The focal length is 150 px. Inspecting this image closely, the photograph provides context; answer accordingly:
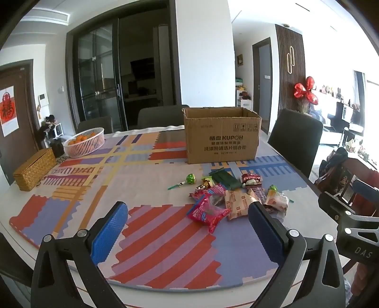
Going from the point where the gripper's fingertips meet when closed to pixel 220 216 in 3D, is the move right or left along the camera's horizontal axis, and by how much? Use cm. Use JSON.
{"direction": "right", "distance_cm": 6.0}

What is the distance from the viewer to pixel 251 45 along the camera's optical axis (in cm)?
251.2

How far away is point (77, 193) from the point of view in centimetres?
34.7

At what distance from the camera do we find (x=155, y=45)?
4.422 ft

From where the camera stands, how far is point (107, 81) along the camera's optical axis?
143.3 cm

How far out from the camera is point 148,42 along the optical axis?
139.3cm

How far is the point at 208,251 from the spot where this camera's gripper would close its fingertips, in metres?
0.149

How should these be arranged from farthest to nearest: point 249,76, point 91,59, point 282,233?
point 249,76 > point 91,59 > point 282,233

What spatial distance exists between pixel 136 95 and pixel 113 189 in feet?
9.236

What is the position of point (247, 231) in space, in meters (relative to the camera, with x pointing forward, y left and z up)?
(0.239, -0.114, -0.133)

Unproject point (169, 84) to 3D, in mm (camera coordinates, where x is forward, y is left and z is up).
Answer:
(1521, 212, 893)

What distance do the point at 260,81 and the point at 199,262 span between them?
3.936 metres

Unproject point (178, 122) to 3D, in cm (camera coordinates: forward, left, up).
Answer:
(94.6, 6.2, 26.2)

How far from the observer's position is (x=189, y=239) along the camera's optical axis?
9.33 inches

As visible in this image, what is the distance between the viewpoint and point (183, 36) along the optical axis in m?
1.105

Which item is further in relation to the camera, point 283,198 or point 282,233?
point 283,198

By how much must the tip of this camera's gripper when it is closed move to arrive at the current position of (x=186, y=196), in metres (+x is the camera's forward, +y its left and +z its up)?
(0.207, 0.002, -0.049)

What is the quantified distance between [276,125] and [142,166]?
0.883 meters

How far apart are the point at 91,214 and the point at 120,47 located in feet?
6.565

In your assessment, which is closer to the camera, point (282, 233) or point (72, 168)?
point (282, 233)

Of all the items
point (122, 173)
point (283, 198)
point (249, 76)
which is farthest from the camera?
point (249, 76)

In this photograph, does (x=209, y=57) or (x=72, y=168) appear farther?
(x=209, y=57)

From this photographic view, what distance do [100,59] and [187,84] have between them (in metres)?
1.203

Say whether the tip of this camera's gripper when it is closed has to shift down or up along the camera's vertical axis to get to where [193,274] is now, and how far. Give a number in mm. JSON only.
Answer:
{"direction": "down", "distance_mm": 141}

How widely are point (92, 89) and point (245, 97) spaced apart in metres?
3.467

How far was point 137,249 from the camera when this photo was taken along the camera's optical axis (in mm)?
216

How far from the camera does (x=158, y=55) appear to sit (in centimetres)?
142.2
